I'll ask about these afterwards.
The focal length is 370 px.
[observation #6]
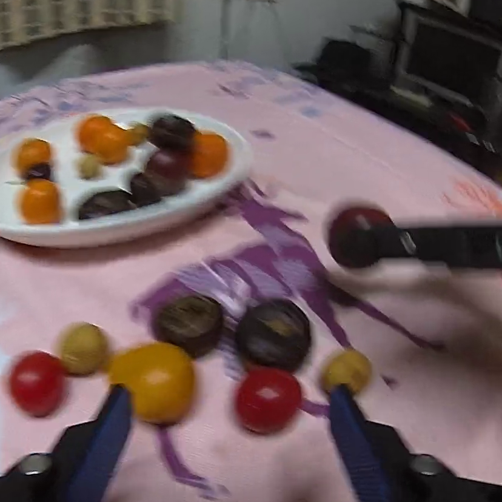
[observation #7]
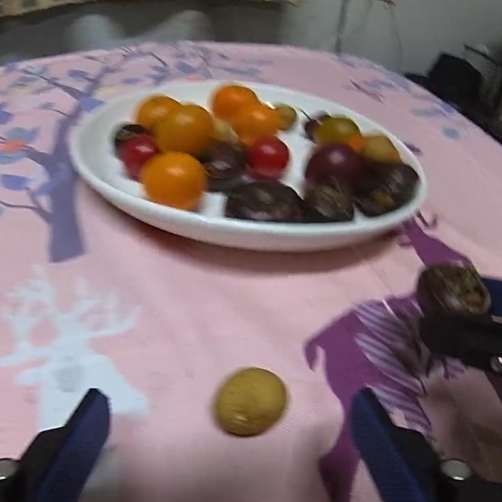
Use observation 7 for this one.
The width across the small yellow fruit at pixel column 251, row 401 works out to 3 centimeters.
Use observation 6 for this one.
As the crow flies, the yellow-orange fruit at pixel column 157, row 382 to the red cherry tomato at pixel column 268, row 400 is 5 centimeters.
